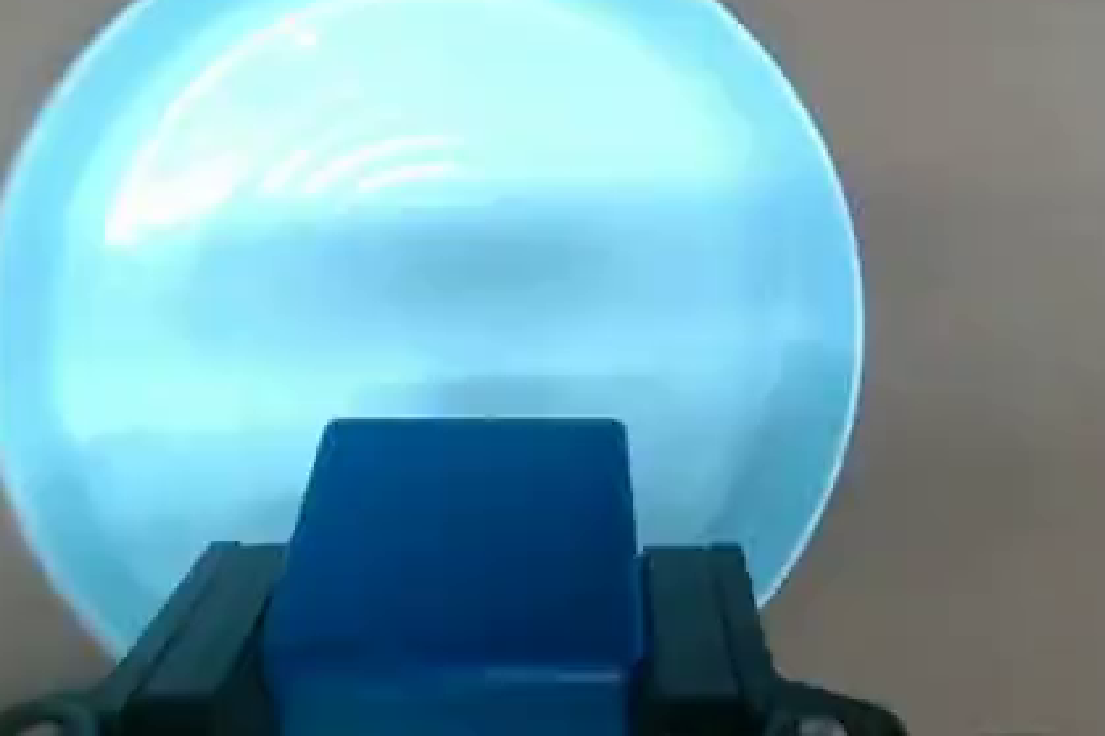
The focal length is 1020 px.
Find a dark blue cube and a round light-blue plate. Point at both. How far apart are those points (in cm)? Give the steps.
Dark blue cube: at (476, 639), depth ≈ 11.6 cm
Round light-blue plate: at (423, 193), depth ≈ 22.8 cm
Difference across the image ≈ 6.2 cm
Depth difference = 22.8 - 11.6 = 11.2 cm
Total distance = √(difference across the image² + depth difference²) = √(6.2² + 11.2²) = 12.8 cm
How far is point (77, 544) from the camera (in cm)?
20.9
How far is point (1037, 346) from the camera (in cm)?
25.7
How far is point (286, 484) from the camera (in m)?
0.225
